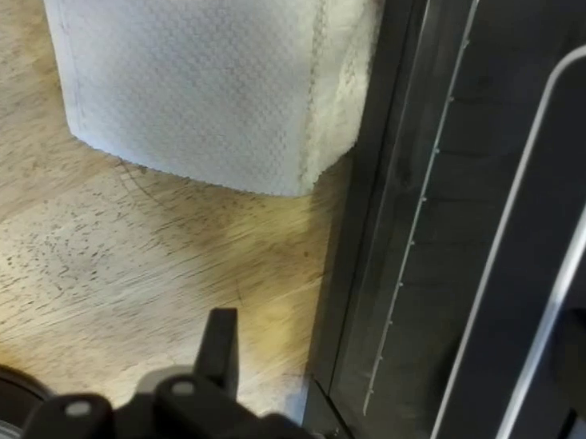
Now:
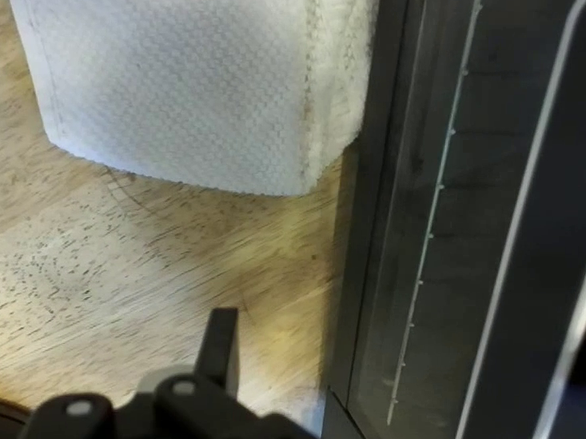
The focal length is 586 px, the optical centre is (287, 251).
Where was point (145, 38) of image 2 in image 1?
[164, 45]
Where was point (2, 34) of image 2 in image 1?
[34, 33]
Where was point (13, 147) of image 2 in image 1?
[36, 136]
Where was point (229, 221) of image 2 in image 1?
[229, 216]
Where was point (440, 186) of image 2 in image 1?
[423, 199]
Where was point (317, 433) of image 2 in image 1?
[299, 418]
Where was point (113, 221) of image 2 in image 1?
[122, 209]
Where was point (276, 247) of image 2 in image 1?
[271, 242]
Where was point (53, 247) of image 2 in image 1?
[66, 229]
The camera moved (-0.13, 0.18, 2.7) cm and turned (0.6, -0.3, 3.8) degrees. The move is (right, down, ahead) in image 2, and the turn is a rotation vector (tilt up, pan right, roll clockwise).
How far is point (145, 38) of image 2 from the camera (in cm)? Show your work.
In image 1: (164, 45)
Lens distortion: small
With the camera's turn undone = (164, 45) rotated by (-0.6, 0.3, -3.8) degrees = (155, 61)
Disparity in y = 61 − 38 = 23 px
Pixels from centre = 61 − 251 = -190 px
Depth = (focal length × move down − pixels from centre × move ahead) / disparity = (586 × 0.18 − (-190) × 2.7) / 23 = (105.48 − (-513)) / 23 = 618.48 / 23 = 26.9 cm
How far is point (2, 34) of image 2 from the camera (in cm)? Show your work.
In image 1: (34, 33)
Lens distortion: small
With the camera's turn undone = (34, 33) rotated by (-0.6, 0.3, -3.8) degrees = (25, 57)
Disparity in x = 25 − 2 = 23 px
Pixels from centre = 25 − 287 = -262 px
Depth = (focal length × move right − pixels from centre × move ahead) / disparity = (586 × (-0.13) − (-262) × 2.7) / 23 = (-76.18 − (-707.4)) / 23 = 631.22 / 23 = 27.4 cm
